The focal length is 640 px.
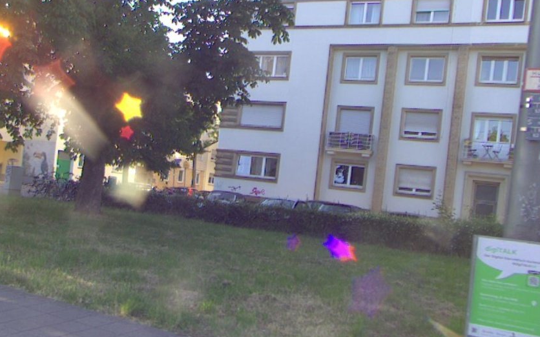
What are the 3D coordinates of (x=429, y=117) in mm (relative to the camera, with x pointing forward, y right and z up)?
(37447, 8933, 2753)

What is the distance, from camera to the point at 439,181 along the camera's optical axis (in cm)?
3681

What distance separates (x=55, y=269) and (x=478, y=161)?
30634 mm

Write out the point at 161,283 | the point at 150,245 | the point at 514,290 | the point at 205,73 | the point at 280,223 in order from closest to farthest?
the point at 514,290, the point at 161,283, the point at 150,245, the point at 205,73, the point at 280,223

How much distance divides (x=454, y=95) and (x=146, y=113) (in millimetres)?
21367

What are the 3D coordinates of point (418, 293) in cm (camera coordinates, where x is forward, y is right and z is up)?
(1074, 241, -199)

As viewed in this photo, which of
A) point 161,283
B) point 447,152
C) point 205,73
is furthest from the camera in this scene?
point 447,152

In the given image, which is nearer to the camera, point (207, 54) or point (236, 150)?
point (207, 54)

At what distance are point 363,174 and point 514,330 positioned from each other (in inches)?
1512

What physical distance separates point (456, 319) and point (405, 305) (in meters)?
1.00

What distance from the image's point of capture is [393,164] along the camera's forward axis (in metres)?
37.9

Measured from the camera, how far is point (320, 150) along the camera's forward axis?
3906cm

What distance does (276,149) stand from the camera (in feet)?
132

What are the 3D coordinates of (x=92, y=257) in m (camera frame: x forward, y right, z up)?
(9.36, -2.69, -1.29)

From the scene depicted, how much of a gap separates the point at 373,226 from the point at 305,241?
3058mm

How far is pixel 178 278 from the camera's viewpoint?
8547 mm

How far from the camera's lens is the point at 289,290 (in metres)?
8.81

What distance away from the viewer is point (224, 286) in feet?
27.5

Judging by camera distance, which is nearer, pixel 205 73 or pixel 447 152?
pixel 205 73

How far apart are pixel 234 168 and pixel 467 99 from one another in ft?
47.4

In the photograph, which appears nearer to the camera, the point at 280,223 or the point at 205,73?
the point at 205,73

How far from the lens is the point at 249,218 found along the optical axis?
2321 cm

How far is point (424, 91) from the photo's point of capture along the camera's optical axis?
37.6m
